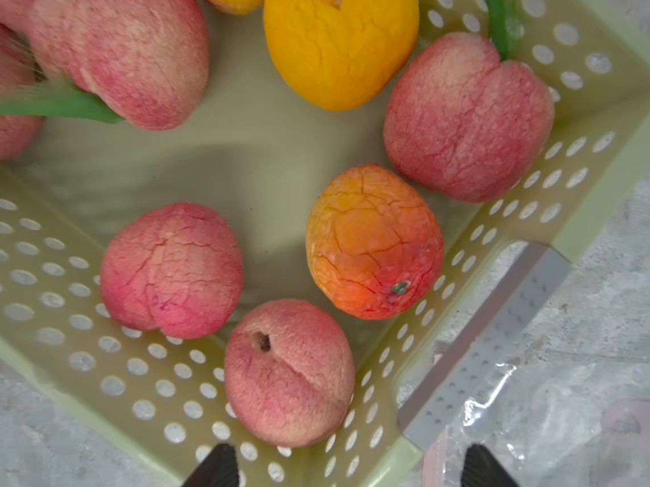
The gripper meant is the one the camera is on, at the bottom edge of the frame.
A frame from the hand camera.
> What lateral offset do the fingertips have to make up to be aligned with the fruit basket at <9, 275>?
Something like 14.4 centimetres left.
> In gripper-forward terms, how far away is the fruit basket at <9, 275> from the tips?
That'd be 7.4 centimetres.
